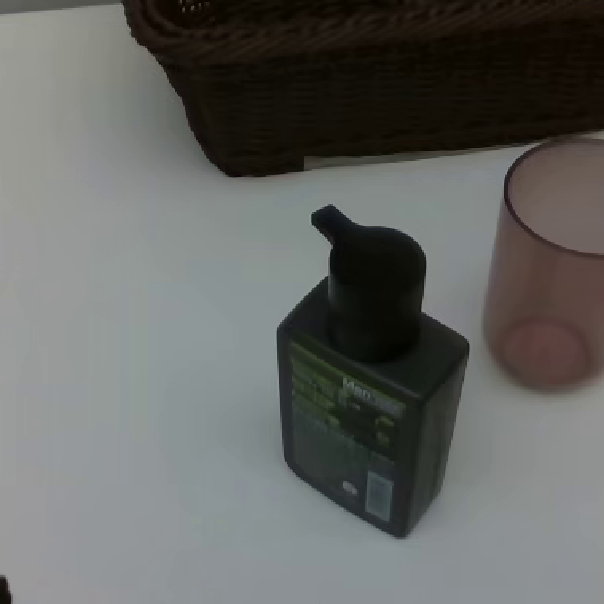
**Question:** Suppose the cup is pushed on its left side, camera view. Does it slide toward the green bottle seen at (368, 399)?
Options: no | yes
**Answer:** no

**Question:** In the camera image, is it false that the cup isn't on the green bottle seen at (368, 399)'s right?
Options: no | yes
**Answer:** yes

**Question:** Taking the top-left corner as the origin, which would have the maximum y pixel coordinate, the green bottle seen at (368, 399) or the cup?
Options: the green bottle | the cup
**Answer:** the green bottle

